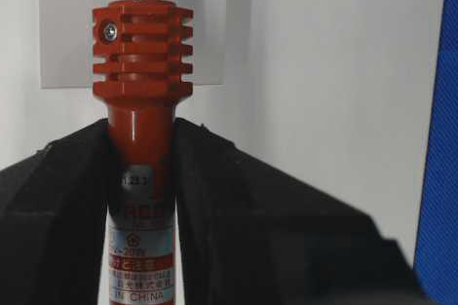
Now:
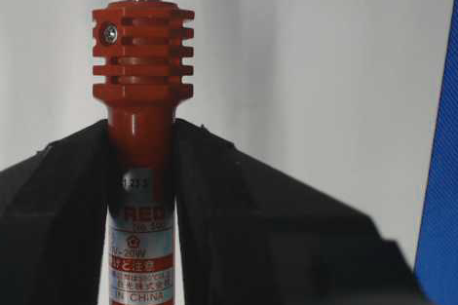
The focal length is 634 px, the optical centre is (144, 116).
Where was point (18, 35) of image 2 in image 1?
hidden
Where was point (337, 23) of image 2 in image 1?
hidden
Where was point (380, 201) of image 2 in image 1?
out of view
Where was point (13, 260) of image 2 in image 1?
on the gripper
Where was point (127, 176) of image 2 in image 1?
moved
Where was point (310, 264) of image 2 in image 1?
on the gripper
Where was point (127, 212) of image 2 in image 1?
moved
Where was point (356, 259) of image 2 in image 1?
on the gripper
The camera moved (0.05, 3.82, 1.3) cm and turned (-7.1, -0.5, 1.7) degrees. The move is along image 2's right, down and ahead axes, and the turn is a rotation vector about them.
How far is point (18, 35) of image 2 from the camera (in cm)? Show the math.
In image 1: hidden, so can't triangulate
Depth ~ 20.2 cm
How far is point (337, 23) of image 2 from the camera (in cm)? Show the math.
In image 1: hidden, so can't triangulate
Depth ~ 22.1 cm
